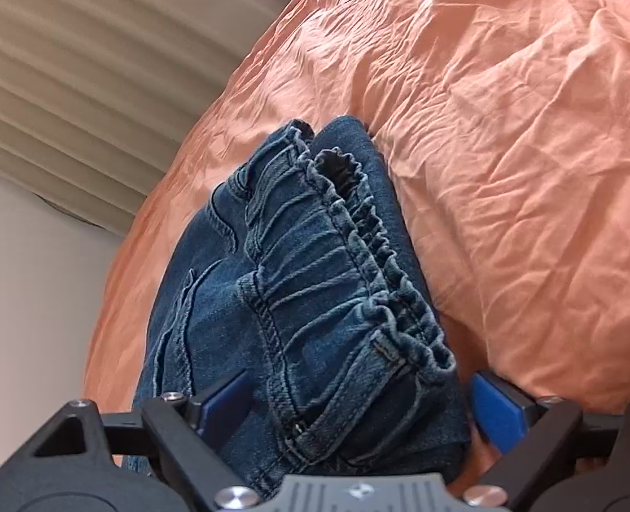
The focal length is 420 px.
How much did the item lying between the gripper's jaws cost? Can't tell from the photo
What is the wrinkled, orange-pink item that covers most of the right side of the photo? A fabric sheet or cover
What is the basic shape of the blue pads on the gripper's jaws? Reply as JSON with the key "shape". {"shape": "rectangular"}
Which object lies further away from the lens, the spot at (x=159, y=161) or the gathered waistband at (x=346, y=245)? The spot at (x=159, y=161)
